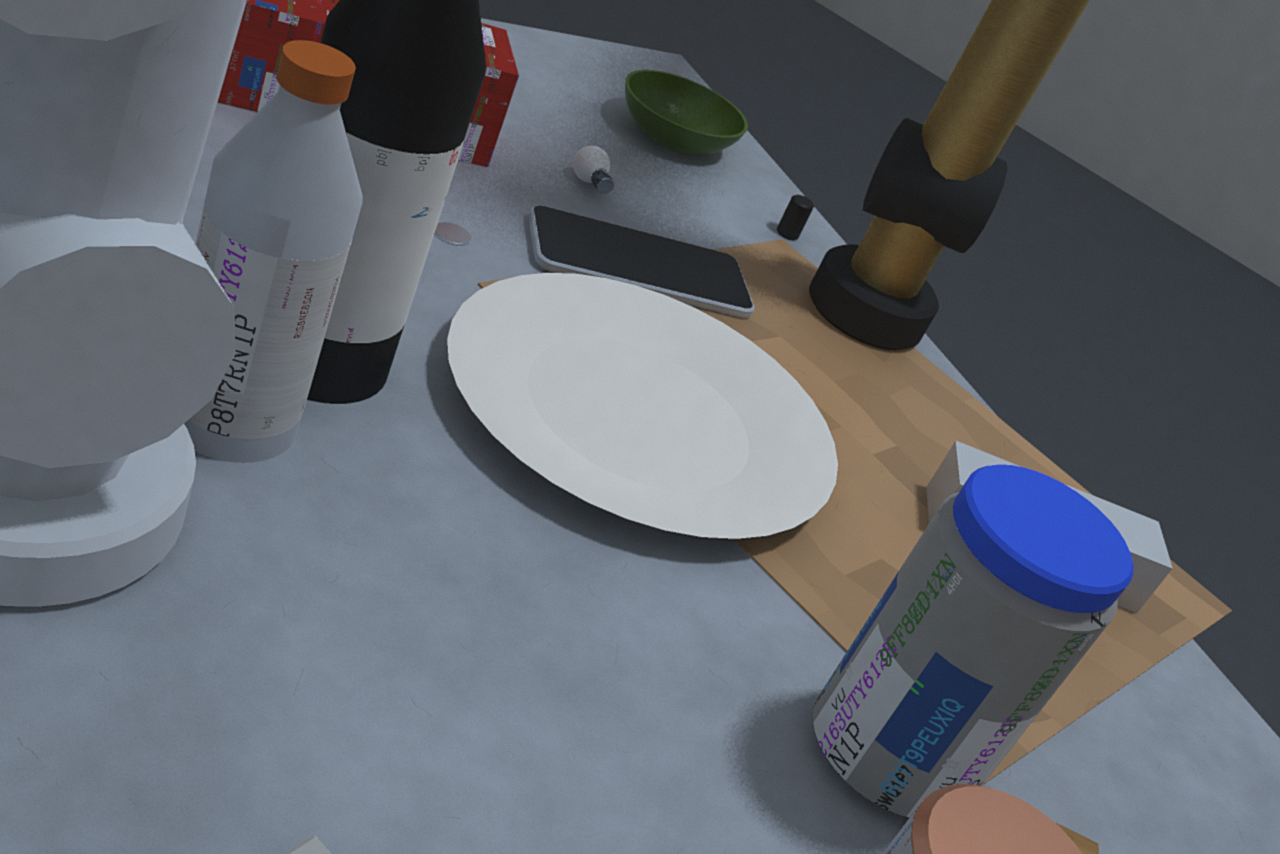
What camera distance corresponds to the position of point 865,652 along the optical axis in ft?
2.02

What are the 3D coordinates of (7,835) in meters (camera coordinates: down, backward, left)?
(0.139, -0.473, 0.216)

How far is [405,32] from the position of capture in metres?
0.61

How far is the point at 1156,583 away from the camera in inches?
32.47

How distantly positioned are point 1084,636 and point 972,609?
0.154ft

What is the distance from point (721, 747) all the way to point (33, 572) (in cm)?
30.0

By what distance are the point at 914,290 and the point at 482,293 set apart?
333mm

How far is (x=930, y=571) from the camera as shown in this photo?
0.58m

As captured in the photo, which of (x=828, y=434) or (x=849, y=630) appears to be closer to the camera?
(x=849, y=630)

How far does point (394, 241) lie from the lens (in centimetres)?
66.8

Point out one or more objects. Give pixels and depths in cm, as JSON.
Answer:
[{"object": "coin", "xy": [452, 234], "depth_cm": 89.7}, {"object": "bulb", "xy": [594, 168], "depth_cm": 101.2}]

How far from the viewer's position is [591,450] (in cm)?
76.0

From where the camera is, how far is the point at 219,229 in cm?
59.3

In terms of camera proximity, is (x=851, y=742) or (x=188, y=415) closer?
(x=188, y=415)

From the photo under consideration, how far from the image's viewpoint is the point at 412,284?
702 millimetres

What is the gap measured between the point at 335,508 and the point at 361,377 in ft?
0.29

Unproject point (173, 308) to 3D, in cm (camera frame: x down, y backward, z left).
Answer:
(-4.3, -50.1, 16.8)

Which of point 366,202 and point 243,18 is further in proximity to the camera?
point 243,18
